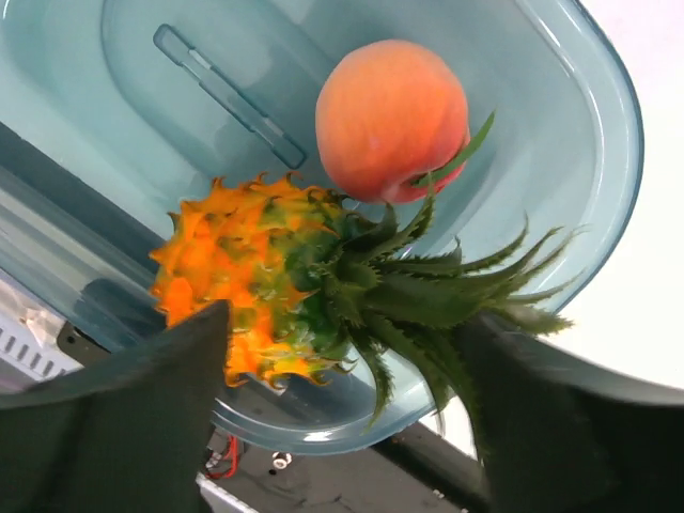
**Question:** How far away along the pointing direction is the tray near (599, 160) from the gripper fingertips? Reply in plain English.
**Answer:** 10.1 cm ahead.

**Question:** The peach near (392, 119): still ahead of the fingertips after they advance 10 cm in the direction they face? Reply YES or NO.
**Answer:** NO

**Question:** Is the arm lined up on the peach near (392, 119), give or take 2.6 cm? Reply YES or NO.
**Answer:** NO

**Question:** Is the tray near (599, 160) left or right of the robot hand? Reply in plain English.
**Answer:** I'd say right.

